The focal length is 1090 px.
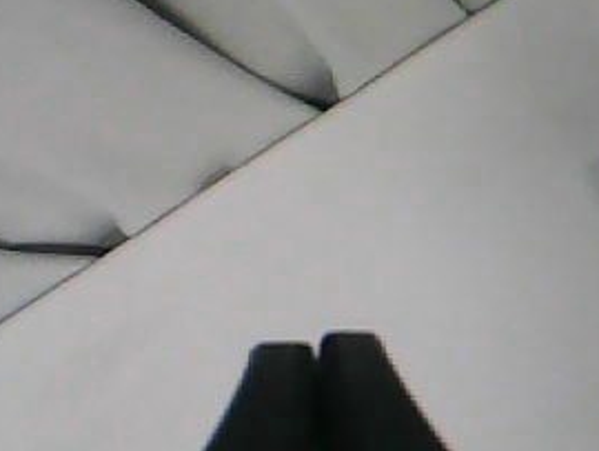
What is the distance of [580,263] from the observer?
526 millimetres

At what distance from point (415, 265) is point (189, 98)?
14.5cm

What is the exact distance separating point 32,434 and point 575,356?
32.4 centimetres

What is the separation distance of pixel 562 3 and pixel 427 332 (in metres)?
0.186

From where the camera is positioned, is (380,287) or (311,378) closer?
(311,378)

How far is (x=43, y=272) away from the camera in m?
0.656

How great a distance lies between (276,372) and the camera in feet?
0.346

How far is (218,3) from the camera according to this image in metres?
0.505

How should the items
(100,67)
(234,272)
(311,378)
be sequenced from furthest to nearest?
(234,272) > (100,67) > (311,378)

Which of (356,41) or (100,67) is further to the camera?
(356,41)

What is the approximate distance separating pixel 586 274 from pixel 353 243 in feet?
0.418

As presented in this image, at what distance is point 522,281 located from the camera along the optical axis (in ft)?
1.764

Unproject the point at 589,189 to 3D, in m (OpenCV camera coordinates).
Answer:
(0.142, -0.017, 0.531)

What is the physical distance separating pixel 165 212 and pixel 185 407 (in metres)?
0.114

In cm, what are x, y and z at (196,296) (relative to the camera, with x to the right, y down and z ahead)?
(-5.8, 3.9, 63.0)

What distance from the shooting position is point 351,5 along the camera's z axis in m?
0.524

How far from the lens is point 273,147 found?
630 millimetres

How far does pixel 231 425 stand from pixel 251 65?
48.3 centimetres

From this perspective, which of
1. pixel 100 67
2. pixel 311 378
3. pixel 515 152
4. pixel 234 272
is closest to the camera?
pixel 311 378

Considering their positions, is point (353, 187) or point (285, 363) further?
point (353, 187)

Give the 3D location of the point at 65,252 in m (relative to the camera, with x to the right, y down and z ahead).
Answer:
(-0.138, 0.015, 0.657)

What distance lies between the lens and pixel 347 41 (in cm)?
55.3

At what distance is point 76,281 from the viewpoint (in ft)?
2.215
